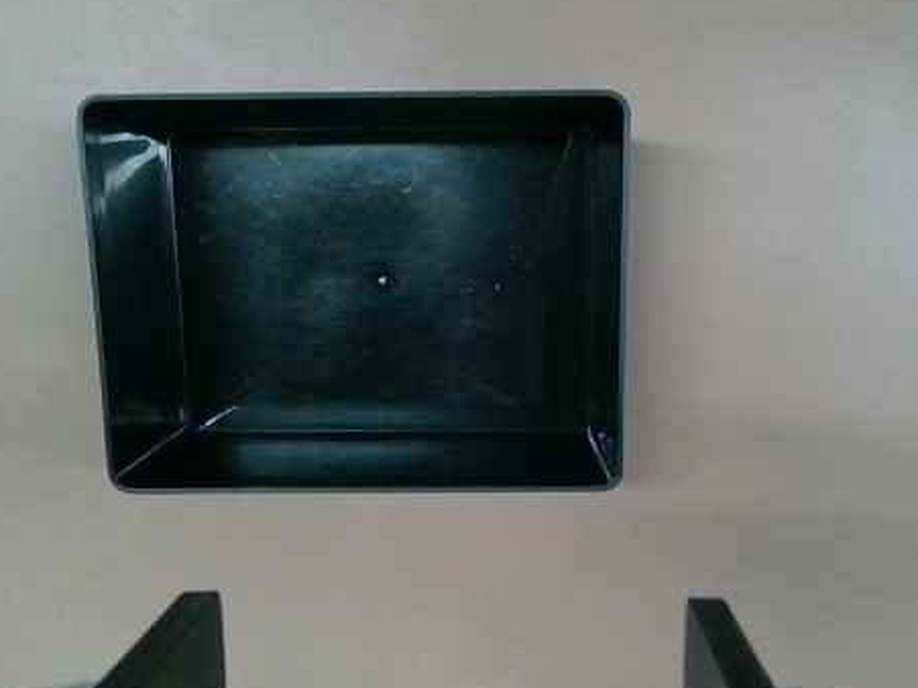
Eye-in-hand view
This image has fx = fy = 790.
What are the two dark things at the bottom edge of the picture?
The gripper's fingers
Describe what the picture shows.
An empty black rectangular tray sits on a plain beige-brown surface, with the tips of two dark gripper fingers at the bottom edge.
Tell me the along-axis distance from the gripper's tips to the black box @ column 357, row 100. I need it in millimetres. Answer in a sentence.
In the gripper's forward direction, the gap from the tips to the black box @ column 357, row 100 measures 324mm.
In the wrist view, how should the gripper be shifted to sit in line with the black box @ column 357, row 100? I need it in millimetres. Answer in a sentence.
Pointing the fingers straight at the black box @ column 357, row 100 calls for a shift of 79mm to the left and 160mm up.
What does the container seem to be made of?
It seems to be made of shiny plastic.
